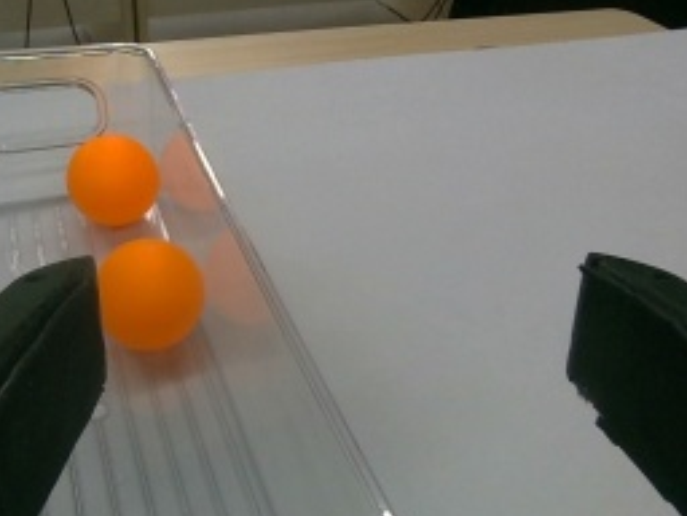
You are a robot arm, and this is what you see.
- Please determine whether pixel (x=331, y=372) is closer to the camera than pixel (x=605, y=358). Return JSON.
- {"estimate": false}
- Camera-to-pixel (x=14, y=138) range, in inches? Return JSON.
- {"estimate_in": 11.5}
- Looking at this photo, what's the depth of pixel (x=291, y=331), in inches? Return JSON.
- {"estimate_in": 9.2}
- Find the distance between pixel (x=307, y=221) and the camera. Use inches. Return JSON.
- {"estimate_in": 11.4}
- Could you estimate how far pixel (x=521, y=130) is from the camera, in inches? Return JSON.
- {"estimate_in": 15.4}
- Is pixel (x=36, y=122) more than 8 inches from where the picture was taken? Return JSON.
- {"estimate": true}
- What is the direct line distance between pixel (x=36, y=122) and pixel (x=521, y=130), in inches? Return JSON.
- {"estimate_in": 11.7}
